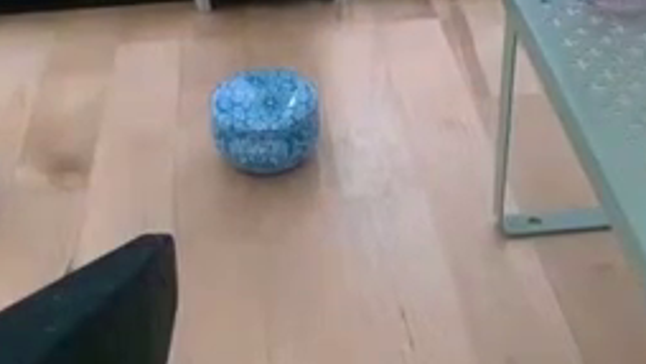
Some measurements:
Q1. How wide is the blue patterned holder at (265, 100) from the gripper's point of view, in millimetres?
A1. ~59 mm.

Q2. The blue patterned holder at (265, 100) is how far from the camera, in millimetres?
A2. ~464 mm.

